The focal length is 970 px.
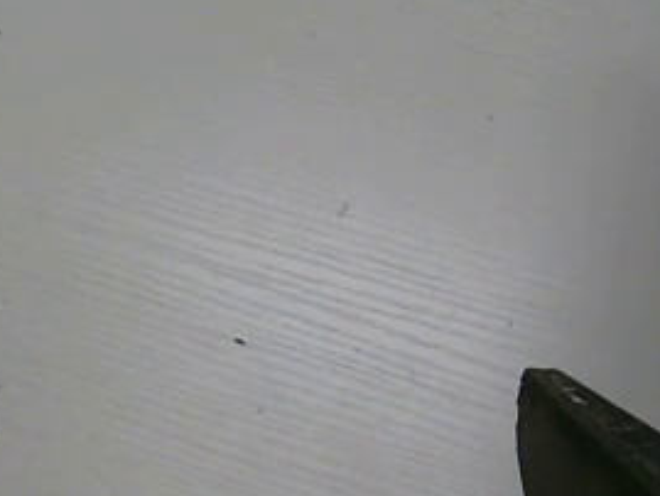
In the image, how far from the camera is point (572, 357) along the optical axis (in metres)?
0.37

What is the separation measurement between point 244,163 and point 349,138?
4.3cm

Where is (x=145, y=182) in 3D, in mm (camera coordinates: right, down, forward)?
(-69, -24, 359)

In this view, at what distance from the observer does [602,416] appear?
0.12 meters

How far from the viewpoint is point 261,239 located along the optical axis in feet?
1.18

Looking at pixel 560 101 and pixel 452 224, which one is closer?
pixel 452 224

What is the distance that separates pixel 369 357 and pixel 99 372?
9.7 cm

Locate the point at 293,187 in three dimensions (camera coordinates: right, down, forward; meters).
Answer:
(-0.014, -0.023, 0.369)

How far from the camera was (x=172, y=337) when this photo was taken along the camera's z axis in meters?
0.34

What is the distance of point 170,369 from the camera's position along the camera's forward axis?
1.106ft

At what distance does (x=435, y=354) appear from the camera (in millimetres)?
358

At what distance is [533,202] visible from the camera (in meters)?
0.39

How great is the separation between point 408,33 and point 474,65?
3.0cm

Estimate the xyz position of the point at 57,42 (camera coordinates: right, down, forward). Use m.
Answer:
(-0.106, -0.080, 0.371)

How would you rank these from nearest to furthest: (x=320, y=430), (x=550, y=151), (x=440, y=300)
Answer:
(x=320, y=430) < (x=440, y=300) < (x=550, y=151)

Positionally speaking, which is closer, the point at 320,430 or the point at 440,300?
the point at 320,430

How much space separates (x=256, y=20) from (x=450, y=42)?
81mm

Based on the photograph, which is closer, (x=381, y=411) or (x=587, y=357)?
(x=381, y=411)

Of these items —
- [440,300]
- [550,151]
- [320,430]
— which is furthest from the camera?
[550,151]

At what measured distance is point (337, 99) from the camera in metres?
0.39

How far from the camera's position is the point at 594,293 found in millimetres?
379

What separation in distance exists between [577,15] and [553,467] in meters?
0.33

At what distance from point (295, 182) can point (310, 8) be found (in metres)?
0.08
